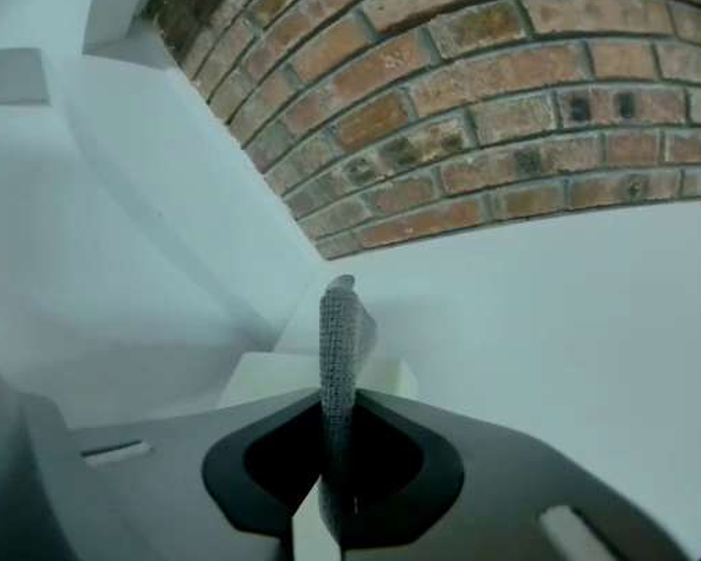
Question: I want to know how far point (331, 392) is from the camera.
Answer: About 0.08 metres.

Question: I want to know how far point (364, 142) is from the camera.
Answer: About 0.28 metres.

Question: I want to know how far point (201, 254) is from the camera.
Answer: About 0.30 metres.

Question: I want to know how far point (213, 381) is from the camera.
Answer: About 0.40 metres.

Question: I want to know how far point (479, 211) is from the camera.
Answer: About 0.29 metres.

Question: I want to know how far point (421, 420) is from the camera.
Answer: About 0.07 metres.

